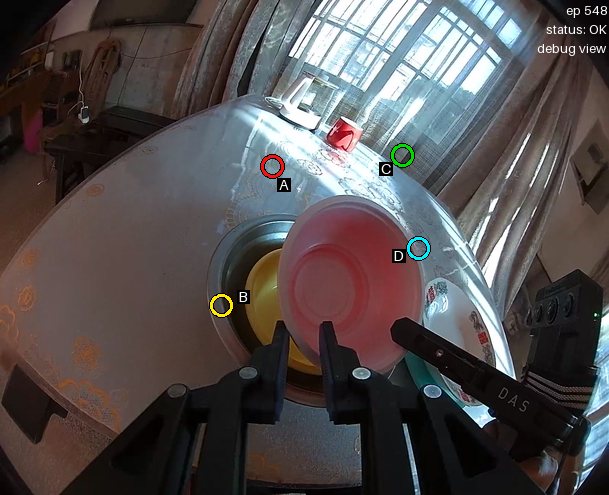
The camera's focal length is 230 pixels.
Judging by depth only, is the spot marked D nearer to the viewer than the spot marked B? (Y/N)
N.
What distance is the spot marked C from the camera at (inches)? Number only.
41.3
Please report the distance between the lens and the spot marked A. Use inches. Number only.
15.0
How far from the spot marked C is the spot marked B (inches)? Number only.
48.7
